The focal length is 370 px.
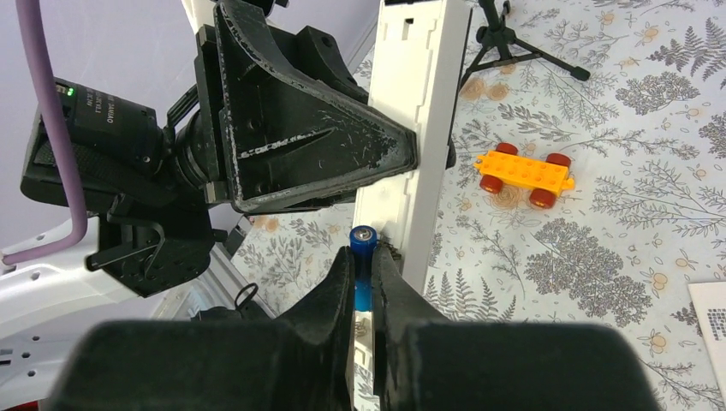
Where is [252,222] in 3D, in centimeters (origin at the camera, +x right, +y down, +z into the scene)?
(-22.4, 2.5, 72.5)

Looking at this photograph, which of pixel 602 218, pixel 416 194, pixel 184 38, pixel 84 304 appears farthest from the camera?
pixel 184 38

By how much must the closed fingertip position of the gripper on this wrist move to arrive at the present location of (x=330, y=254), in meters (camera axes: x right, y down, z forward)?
(-0.055, 0.052, 0.431)

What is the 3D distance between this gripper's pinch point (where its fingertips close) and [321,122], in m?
0.057

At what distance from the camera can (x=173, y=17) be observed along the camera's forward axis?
1.802 feet

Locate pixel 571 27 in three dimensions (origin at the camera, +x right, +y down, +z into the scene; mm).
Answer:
(282, -251, 505)

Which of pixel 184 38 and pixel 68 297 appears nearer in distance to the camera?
pixel 68 297

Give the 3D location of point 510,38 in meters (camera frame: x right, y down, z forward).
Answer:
(0.185, -0.219, 0.472)

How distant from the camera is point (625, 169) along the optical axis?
41.2 centimetres

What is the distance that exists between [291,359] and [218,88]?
17.2 cm

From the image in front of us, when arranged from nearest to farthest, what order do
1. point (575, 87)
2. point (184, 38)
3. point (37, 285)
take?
point (37, 285) → point (575, 87) → point (184, 38)

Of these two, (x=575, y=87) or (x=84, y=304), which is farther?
(x=575, y=87)

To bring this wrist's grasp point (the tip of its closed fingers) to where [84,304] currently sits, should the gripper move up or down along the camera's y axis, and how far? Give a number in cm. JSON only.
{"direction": "down", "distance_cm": 5.3}

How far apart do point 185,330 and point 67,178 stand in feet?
0.698

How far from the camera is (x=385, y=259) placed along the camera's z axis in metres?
0.126

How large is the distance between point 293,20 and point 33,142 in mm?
589

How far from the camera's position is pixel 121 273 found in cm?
26.2

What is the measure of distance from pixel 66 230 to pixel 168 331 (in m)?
0.297

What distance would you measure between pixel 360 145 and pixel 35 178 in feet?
0.604

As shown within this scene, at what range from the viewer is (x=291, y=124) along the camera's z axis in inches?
6.38

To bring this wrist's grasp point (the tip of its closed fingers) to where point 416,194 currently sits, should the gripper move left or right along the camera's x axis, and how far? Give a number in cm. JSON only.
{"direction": "right", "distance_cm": 1.9}

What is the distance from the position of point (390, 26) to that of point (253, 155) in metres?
0.077

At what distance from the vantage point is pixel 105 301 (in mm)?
279

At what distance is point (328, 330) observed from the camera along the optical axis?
0.069 metres

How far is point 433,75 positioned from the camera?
0.413 feet

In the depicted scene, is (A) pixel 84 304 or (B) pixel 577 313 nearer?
(A) pixel 84 304

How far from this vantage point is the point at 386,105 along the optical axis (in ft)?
0.455
